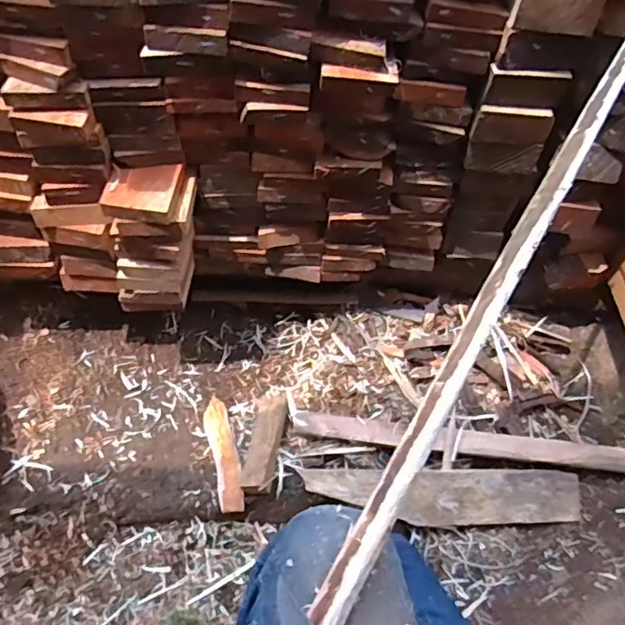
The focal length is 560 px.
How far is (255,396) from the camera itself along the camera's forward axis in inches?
51.29

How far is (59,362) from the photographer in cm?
131.4

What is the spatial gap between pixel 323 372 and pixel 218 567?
46.9 centimetres

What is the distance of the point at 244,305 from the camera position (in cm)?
143.5

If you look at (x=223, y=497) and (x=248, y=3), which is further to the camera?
(x=223, y=497)

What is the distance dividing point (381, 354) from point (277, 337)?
263 millimetres

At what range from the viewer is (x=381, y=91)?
89.2 centimetres

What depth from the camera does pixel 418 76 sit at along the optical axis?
904mm

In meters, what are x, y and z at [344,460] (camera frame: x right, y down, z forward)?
(0.069, 0.322, 1.217)

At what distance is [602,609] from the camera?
3.485ft

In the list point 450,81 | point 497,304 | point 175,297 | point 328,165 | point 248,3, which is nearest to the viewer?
point 497,304

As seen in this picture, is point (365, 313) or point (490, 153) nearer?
point (490, 153)

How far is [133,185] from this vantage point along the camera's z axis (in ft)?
3.25

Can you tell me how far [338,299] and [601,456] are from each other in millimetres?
701

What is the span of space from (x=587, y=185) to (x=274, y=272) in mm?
645

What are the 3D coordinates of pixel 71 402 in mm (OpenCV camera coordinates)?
(-542, 203, 1271)

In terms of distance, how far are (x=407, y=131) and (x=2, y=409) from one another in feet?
3.43

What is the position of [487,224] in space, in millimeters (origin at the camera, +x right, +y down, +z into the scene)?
(366, -184, 1159)

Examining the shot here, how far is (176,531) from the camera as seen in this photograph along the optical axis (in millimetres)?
1166

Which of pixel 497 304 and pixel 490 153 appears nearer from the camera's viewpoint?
pixel 497 304

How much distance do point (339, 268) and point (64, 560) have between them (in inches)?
32.43

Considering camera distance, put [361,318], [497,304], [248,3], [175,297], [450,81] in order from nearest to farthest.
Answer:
[497,304] → [248,3] → [450,81] → [175,297] → [361,318]

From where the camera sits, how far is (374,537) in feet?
1.41
